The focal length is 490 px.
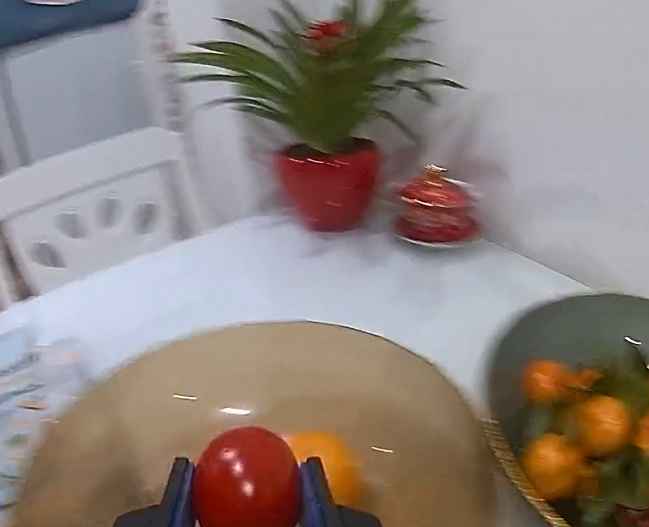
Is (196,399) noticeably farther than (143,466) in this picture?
Yes

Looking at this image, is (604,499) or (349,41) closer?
(604,499)

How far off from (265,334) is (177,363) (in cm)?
6.7

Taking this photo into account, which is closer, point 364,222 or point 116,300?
point 116,300

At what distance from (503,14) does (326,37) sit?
8.87 inches

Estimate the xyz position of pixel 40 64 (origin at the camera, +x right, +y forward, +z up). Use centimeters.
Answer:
(-63.3, 95.2, 50.5)

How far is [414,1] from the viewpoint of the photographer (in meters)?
0.594

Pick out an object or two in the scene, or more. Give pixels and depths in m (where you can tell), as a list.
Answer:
- small red lidded dish (437, 209): 0.570 m
- potted plant (327, 177): 0.630 m
- tan glass plate (402, 384)
- red tomato (247, 491): 0.099 m
- green bowl (544, 337): 0.340 m

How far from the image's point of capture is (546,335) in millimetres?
341

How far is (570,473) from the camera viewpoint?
0.790ft

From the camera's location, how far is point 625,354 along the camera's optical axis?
0.339m

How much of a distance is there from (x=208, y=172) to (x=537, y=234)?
1.903 ft

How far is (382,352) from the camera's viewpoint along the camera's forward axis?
322 millimetres

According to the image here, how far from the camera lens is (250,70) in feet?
1.900

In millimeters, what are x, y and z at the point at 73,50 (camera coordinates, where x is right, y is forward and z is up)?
(-562, 982, 538)

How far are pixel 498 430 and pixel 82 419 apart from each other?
0.269 m

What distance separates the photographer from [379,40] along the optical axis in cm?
58.1

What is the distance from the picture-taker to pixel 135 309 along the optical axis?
0.535 m
